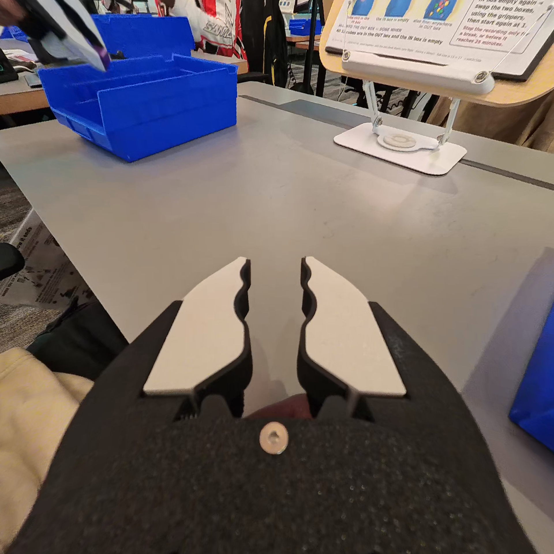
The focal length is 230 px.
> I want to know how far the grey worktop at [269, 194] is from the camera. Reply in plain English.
That's 0.347m.
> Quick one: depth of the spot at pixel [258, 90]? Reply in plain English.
The camera is 0.751m from the spot at pixel [258, 90].
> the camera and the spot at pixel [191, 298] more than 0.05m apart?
yes
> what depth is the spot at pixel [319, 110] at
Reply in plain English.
Maybe 0.625m.
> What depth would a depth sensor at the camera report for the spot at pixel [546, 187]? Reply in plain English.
The camera is 0.377m from the spot at pixel [546, 187].
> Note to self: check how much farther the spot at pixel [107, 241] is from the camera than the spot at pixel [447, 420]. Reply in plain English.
Something like 0.218m.
